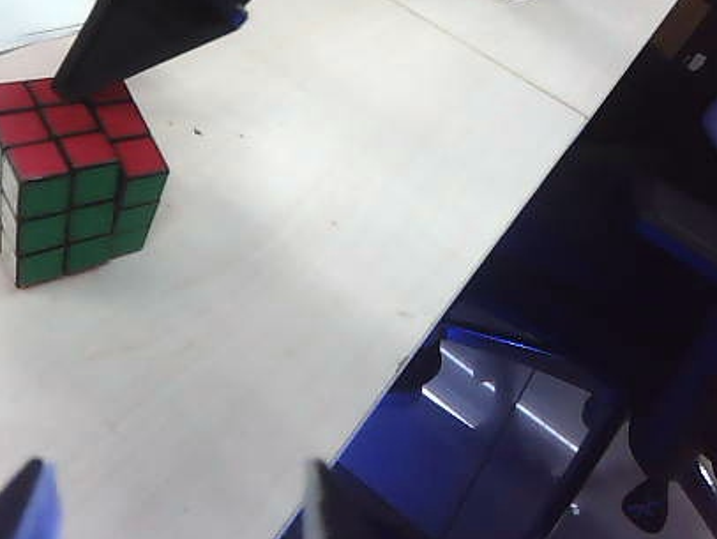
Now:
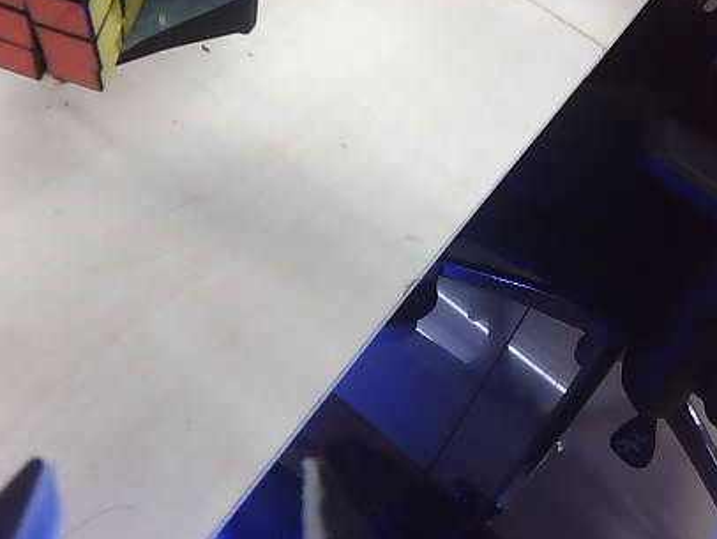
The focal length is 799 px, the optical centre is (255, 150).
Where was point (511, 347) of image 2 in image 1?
[520, 406]
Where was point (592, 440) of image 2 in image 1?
[604, 505]
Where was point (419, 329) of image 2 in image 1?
[425, 392]
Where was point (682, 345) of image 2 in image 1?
[686, 406]
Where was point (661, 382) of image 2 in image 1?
[668, 445]
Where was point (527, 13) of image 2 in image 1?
[509, 85]
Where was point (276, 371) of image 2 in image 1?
[271, 456]
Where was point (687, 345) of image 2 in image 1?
[691, 406]
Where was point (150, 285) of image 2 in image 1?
[146, 372]
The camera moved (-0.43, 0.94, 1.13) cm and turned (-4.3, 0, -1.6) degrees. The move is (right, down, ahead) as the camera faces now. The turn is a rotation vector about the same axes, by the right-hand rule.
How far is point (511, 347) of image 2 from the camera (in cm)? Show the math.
In image 1: (520, 406)
Lens distortion: small
With the camera's turn undone = (520, 406) rotated by (4.3, 0, 1.6) degrees = (508, 348)
Shift in x = 508 - 511 = -3 px, too small to triangulate
Depth by eye ~ 132.1 cm
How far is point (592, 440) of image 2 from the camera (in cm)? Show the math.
In image 1: (604, 505)
Lens distortion: small
With the camera's turn undone = (604, 505) rotated by (4.3, 0, 1.6) degrees = (585, 445)
Shift in x = 585 - 592 = -7 px, too small to triangulate
Depth by eye ~ 122.3 cm
